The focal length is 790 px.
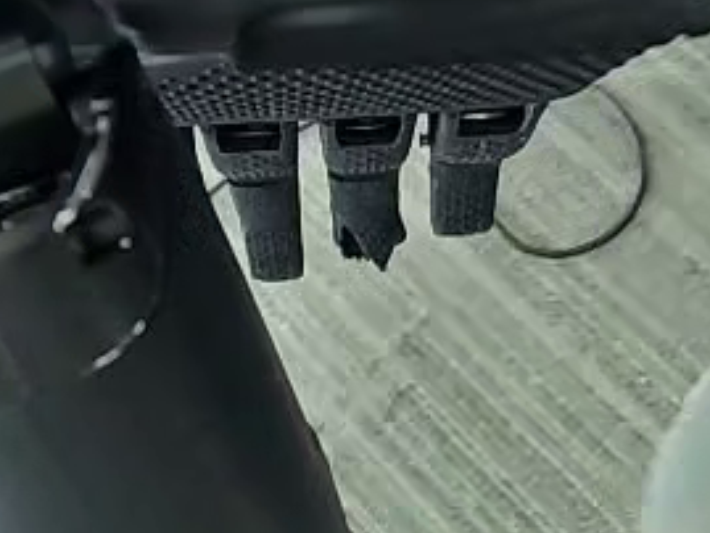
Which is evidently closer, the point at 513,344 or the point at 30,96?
the point at 30,96

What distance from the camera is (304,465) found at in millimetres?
79

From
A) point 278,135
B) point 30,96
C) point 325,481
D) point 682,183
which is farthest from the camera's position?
point 682,183

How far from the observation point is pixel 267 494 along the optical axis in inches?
2.93

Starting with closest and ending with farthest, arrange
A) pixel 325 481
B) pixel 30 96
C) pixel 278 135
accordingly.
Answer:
1. pixel 30 96
2. pixel 325 481
3. pixel 278 135

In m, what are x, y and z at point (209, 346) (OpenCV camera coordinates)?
(-0.013, 0.007, 0.069)

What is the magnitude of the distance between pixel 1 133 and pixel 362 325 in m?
0.70

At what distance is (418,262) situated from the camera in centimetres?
74.3

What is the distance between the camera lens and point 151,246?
64 millimetres

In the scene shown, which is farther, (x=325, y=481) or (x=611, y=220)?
(x=611, y=220)

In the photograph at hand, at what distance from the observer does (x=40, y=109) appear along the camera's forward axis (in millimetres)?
59

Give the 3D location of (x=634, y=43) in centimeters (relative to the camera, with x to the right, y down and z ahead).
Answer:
(2.3, -1.8, 7.2)

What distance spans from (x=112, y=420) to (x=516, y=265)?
668mm

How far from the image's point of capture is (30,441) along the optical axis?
6.2cm

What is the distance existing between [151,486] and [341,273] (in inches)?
27.49

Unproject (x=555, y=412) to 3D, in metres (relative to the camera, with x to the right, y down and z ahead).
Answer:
(0.170, 0.127, 0.705)

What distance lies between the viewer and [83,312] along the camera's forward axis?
0.06 meters

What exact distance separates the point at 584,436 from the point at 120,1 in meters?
0.69

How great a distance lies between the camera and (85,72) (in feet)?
0.20

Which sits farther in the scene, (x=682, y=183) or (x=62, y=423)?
(x=682, y=183)

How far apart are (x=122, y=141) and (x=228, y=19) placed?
0.50 inches

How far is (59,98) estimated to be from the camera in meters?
0.06
